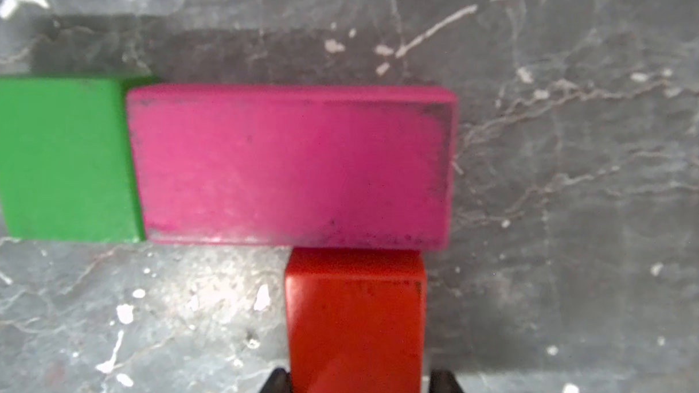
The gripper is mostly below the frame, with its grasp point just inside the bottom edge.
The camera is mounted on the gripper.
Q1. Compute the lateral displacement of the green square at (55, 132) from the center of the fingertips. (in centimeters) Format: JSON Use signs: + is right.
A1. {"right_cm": -6}

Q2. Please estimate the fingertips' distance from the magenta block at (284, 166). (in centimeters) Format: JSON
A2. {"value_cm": 6}

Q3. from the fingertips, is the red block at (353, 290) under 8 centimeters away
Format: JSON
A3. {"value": true}

